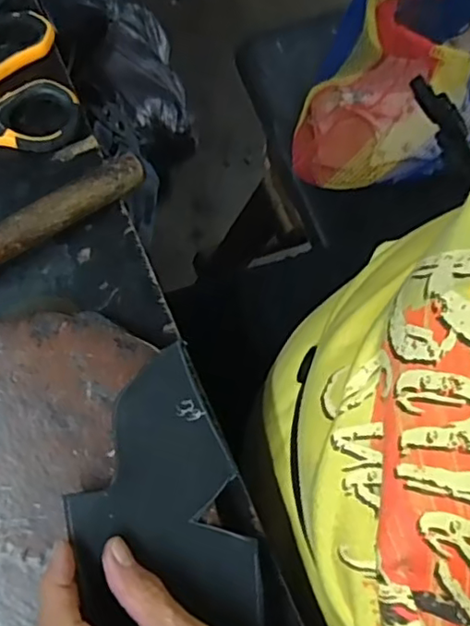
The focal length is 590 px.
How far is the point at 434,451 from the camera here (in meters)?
0.238

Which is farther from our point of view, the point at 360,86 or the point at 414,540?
the point at 360,86

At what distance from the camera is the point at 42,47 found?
0.370 meters

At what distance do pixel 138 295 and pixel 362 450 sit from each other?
15.3cm

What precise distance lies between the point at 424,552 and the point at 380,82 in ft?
1.626

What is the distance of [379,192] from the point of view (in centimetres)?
59.5

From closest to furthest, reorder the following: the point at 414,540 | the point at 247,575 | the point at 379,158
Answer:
the point at 414,540 → the point at 247,575 → the point at 379,158

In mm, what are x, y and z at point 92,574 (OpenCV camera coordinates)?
(-70, 128, 275)

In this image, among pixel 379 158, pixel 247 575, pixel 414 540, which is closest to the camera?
pixel 414 540

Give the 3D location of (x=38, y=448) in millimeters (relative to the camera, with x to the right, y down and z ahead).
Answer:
(-108, 74, 306)

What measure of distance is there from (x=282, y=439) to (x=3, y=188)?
0.239 meters

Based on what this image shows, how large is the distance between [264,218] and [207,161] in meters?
0.465

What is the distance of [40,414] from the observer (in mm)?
309

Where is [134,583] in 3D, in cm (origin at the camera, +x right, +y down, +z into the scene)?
(-4.9, 12.8, 27.0)

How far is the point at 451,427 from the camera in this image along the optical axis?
0.232 metres

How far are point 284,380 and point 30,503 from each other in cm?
18.3

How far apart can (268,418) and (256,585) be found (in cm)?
11.9

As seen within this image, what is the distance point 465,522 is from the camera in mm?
232

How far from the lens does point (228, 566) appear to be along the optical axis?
30.4 cm

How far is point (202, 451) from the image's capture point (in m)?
0.314

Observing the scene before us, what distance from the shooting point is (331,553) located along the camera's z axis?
306 millimetres

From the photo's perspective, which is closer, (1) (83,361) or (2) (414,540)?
(2) (414,540)

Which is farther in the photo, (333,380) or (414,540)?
(333,380)
